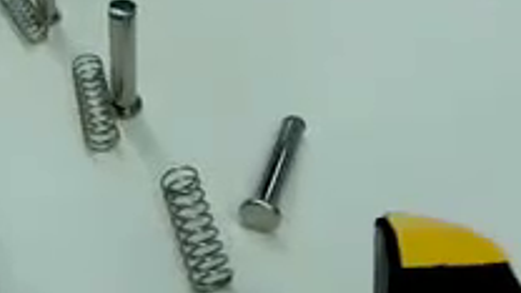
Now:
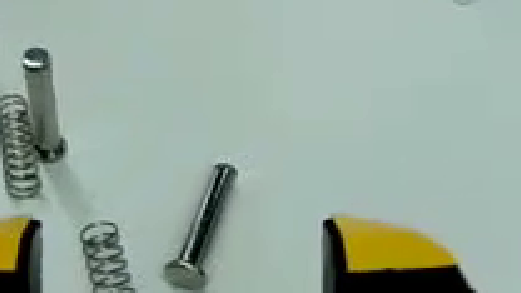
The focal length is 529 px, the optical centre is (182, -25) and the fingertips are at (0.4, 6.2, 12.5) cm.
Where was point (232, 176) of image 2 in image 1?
[300, 128]
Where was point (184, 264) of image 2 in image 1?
[261, 203]
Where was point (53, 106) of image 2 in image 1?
[133, 62]
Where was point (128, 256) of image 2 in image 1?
[210, 200]
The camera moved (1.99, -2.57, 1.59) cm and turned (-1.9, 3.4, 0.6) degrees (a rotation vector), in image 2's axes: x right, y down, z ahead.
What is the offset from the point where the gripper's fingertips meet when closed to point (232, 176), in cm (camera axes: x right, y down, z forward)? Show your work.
Match in image 1: (300, 128)
Lens distortion: noticeable, but triangulation still works here
With the camera's turn undone = (300, 128) rotated by (1.9, -3.4, -0.6) degrees = (268, 106)
Parallax in y = 106 - 176 = -70 px
Pixels from centre = 106 - (-25) = 131 px
Depth = (focal length * move down - pixels from centre * move ahead) / parallax = (529 * (-2.57) - 131 * 1.59) / (-70) = (-1359.53 - 208.29) / (-70) = -1567.82 / (-70) = 22.4 cm
Right of the camera: about 2.2 cm
Down from the camera: about 9.0 cm
From the fingertips = (right, down, depth) - fingertips = (2.2, 9.0, 22.4) - (0.4, 6.2, 12.5) = (1.8, 2.8, 9.9) cm
Between the fingers? no
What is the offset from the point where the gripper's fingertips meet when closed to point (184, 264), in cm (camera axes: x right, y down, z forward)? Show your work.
Match in image 1: (261, 203)
Lens distortion: too large to triangulate
Depth: about 17.1 cm
Right of the camera: about 0.0 cm
Down from the camera: about 10.5 cm
From the fingertips = (right, down, depth) - fingertips = (0.0, 10.5, 17.1) - (0.4, 6.2, 12.5) = (-0.4, 4.3, 4.6) cm
Between the fingers? no
